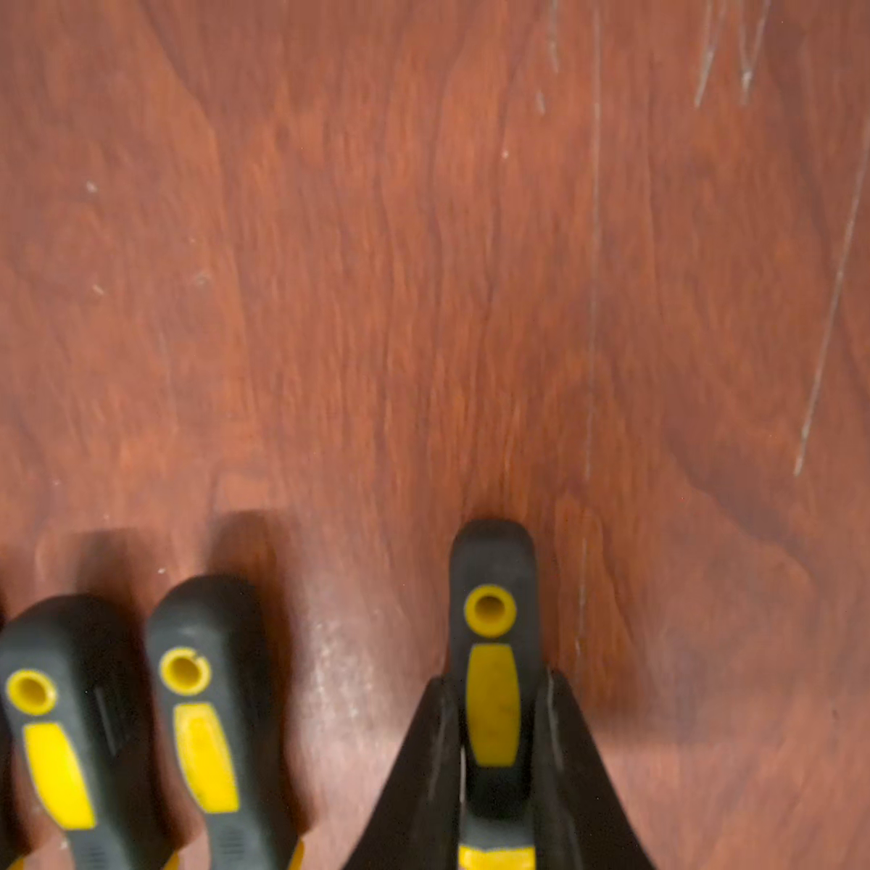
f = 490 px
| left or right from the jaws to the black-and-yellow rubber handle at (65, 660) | left |
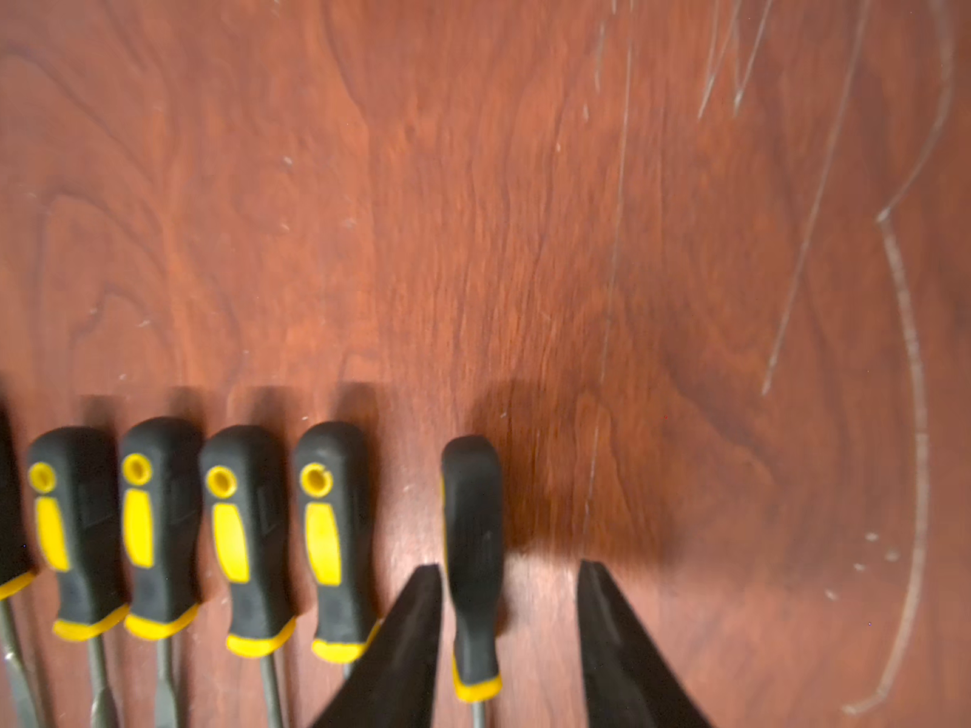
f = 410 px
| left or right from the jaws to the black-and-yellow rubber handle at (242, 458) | left |
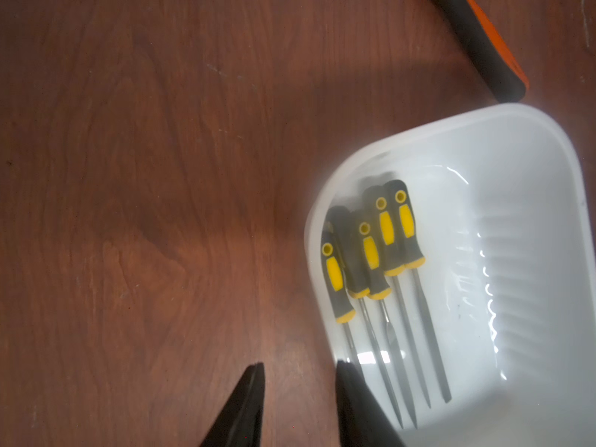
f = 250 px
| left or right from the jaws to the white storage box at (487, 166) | right |
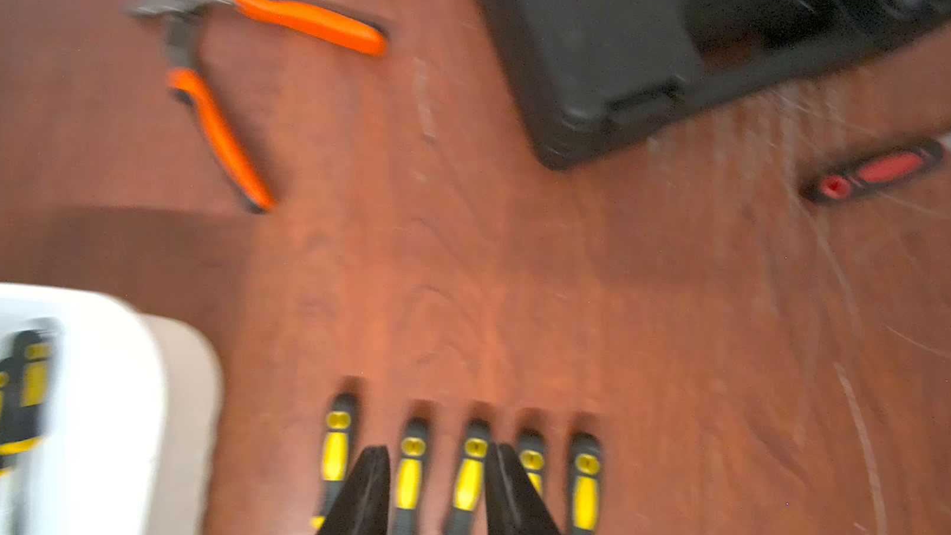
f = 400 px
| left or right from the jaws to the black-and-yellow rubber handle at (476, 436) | right |
